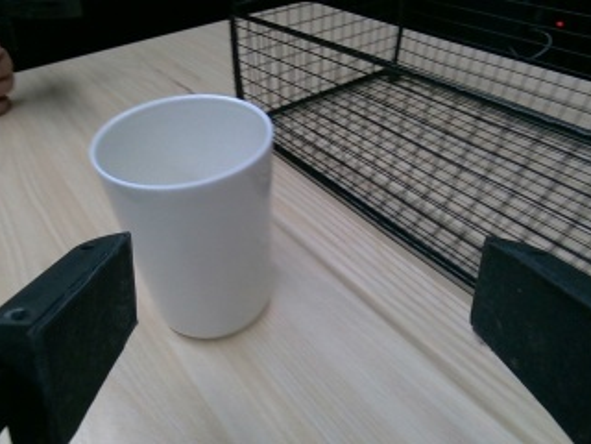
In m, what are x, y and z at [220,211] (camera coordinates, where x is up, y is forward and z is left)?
(0.004, 0.147, 0.028)

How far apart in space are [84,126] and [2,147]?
0.071 metres

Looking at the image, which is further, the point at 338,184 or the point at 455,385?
the point at 338,184

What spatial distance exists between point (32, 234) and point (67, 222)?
0.023 meters

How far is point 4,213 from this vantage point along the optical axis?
10.75 inches

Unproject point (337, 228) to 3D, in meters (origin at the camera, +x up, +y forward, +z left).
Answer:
(-0.004, 0.271, -0.027)

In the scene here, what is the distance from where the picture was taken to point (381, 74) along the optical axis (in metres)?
0.452

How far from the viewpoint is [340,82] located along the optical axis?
443mm

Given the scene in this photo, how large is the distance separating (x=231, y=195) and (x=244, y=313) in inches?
3.04

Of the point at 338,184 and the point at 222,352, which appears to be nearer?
the point at 222,352

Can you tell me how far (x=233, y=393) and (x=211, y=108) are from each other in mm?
134

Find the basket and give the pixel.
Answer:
(464, 139)

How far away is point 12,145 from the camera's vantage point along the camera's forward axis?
34.1cm

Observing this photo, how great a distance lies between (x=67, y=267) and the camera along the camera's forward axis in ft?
0.231

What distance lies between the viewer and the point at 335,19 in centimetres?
60.3

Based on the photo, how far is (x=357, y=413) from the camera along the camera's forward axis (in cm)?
18.2

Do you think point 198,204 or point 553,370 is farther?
point 198,204

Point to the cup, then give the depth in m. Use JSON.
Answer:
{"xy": [187, 209], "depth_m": 0.140}

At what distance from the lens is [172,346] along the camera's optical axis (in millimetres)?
201
